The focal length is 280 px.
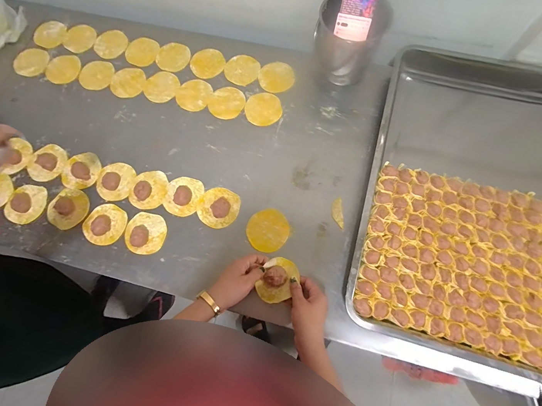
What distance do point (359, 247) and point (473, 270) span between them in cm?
20.0

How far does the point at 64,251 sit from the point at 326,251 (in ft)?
1.685

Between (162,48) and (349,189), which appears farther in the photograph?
(162,48)

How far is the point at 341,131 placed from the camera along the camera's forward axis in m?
0.593

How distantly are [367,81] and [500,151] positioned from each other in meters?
0.440

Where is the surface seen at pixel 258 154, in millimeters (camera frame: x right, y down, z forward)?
(-26, -104, 586)

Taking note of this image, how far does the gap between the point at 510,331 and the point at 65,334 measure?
1.015 meters

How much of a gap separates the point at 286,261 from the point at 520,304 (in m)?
0.393

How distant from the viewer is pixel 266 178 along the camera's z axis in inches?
22.56

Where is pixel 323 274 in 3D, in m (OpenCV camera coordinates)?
(0.097, 0.134, 0.514)

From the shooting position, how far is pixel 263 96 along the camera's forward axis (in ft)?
2.030

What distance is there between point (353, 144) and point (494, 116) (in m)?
0.433

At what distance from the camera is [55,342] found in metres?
0.704

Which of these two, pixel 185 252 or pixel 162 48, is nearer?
pixel 185 252

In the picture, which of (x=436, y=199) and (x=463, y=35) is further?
(x=463, y=35)

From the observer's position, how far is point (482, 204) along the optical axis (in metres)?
0.500

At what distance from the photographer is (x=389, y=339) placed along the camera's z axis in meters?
0.493

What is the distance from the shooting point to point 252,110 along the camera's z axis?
24.23 inches

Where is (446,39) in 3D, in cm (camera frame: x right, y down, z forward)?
(37.3, -34.9, 58.7)

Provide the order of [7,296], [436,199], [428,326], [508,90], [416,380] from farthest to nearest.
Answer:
1. [416,380]
2. [508,90]
3. [7,296]
4. [436,199]
5. [428,326]

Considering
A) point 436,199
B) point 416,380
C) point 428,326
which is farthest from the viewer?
point 416,380

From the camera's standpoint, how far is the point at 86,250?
546 millimetres

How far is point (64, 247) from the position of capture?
54.8cm
